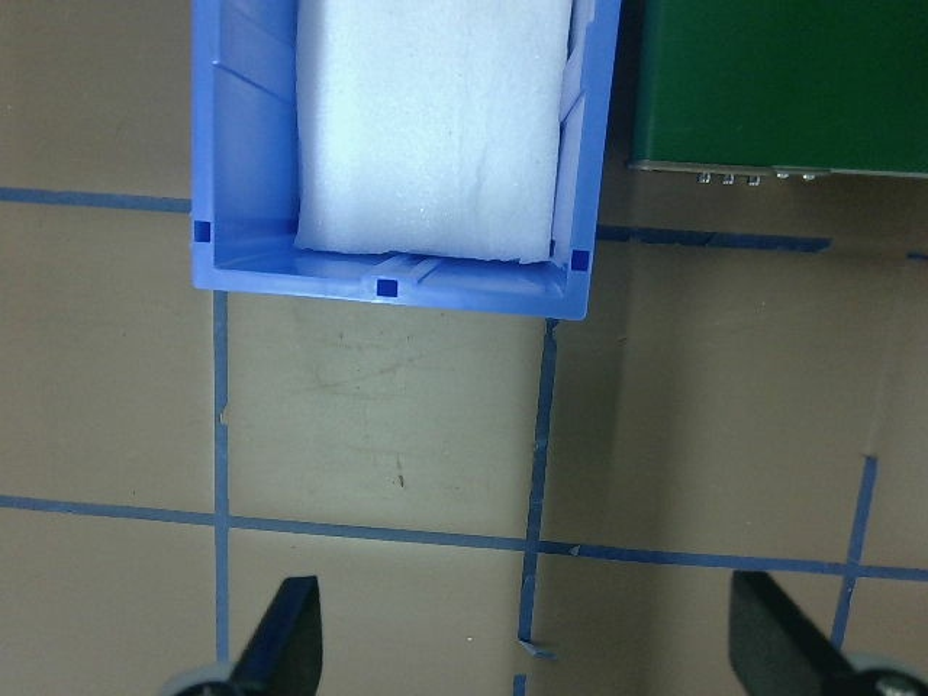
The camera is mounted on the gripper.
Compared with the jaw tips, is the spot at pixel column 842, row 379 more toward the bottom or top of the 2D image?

top

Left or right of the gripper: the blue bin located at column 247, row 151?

left

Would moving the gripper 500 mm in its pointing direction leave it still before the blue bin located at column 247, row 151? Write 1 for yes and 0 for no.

0

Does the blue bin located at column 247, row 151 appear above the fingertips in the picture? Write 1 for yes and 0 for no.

1

